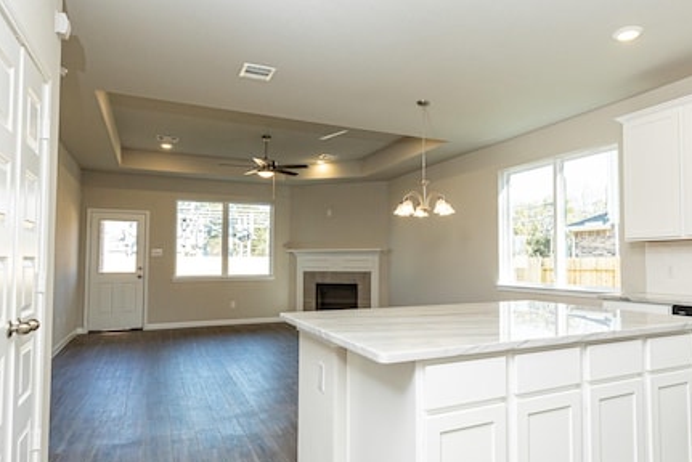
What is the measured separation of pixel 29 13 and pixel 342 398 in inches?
82.9

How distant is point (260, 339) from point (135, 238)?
115 inches

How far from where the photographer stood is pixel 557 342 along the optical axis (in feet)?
5.74

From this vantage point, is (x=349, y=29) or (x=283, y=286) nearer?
(x=349, y=29)

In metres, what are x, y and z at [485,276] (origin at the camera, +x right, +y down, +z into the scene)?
(1.83, 0.60, 6.11)

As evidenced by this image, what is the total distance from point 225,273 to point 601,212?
6514mm

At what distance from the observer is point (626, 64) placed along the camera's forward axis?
11.4ft

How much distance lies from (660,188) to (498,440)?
9.60 feet

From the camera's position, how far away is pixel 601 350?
1.91 meters

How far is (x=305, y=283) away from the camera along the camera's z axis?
30.1ft

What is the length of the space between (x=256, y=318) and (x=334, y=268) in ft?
5.60

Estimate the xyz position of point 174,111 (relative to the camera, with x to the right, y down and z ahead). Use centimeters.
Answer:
(-187, -131, 567)

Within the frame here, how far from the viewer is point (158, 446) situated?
130 inches

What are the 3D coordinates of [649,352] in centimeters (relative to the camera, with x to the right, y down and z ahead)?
(137, 55, 202)

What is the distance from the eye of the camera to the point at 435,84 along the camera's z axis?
4.05 meters

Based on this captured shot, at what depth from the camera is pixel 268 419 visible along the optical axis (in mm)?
3768

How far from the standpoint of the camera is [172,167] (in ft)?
26.5

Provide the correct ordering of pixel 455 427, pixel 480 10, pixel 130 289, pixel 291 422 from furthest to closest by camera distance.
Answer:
pixel 130 289, pixel 291 422, pixel 480 10, pixel 455 427

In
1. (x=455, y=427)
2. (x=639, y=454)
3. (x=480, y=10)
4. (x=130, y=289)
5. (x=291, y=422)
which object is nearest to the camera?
(x=455, y=427)

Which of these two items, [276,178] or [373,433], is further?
[276,178]

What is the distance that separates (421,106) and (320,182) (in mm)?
4699

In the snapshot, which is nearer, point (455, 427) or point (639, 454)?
point (455, 427)

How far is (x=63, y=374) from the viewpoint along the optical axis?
5.40 meters
